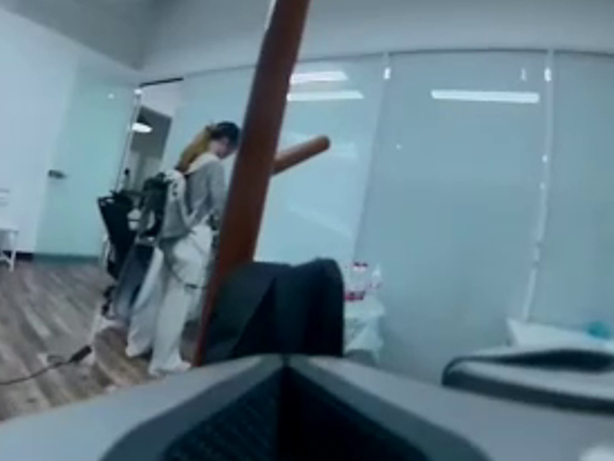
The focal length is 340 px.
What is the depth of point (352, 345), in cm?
148.6
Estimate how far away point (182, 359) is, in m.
2.119
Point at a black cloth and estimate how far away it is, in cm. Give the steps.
Position in the image: (281, 305)
Endpoints: (211, 313), (343, 306)
Size in the image = √((343 − 211)² + (313 − 306)²) = 132 px
True size ≈ 8.4 cm
Depth = focal length × true size ÷ size in the image = 340 × 8.4 ÷ 132 = 21.6 cm
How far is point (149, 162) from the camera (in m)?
3.957
